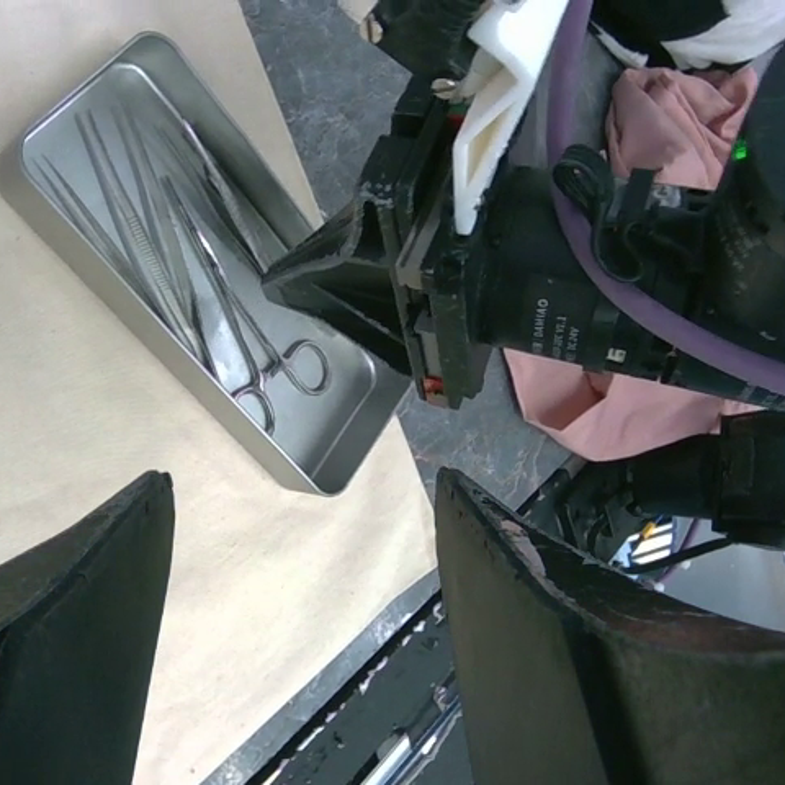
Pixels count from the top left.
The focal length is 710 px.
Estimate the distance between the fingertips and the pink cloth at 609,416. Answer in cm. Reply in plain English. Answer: The distance separating the pink cloth at 609,416 from the fingertips is 38.5cm.
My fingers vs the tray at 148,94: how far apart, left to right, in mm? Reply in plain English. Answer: The arm's lateral step to align the jaws with the tray at 148,94 is 67mm left.
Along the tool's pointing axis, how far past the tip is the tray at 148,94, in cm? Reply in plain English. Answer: For the fingertips to be even with the tray at 148,94, the arm must advance 21.2cm.
